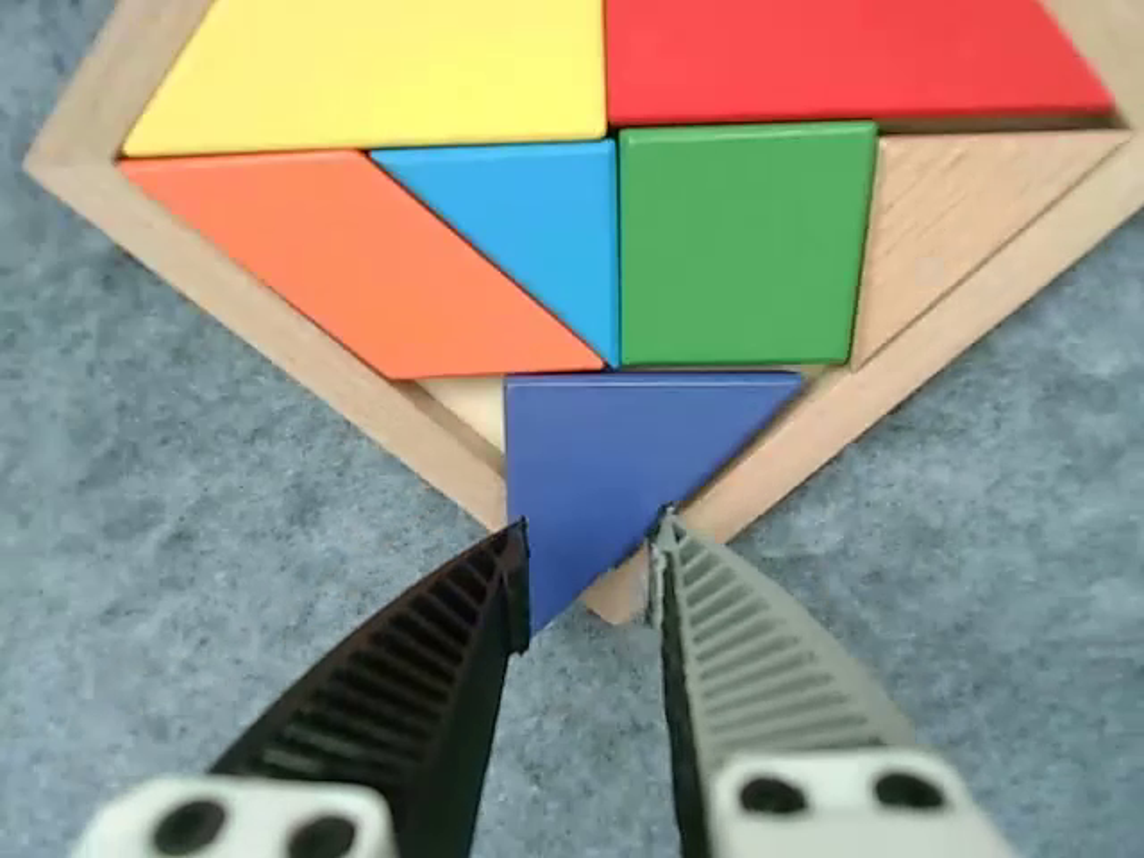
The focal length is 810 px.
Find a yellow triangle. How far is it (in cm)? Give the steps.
Position in the image: (376, 72)
Edges: (166, 79), (603, 63)
Size in the image = sqrt((603 - 166)^2 + (79 - 63)^2) = 437 px
Real size: about 5.9 cm
Distance from the camera = focal length * real size / size in the image = 810 * 5.9 / 437 = 10.9 cm
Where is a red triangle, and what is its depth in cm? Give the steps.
Position in the image: (841, 54)
Edges: (606, 63), (1087, 63)
Size in the image = 1087 - 606 = 481 px
Real size: about 6.3 cm
Distance from the camera = focal length * real size / size in the image = 810 * 6.3 / 481 = 10.6 cm
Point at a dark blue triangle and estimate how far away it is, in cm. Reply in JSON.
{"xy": [617, 454], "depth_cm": 13.2}
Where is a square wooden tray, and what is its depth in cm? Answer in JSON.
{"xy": [930, 351], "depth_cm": 12.4}
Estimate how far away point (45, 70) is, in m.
0.118
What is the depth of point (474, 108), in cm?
10.9
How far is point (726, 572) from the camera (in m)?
0.112
